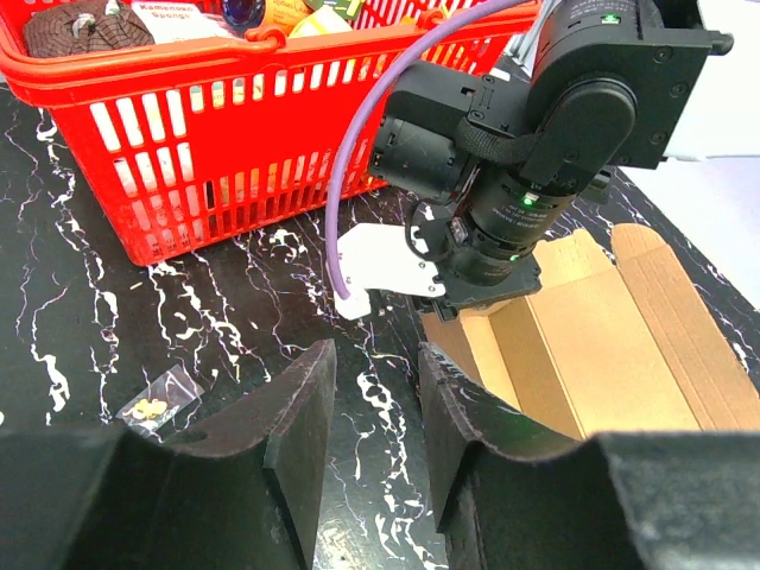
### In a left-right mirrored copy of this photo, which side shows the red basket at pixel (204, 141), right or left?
right

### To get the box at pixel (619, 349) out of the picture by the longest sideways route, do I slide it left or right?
left

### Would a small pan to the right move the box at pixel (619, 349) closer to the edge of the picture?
no

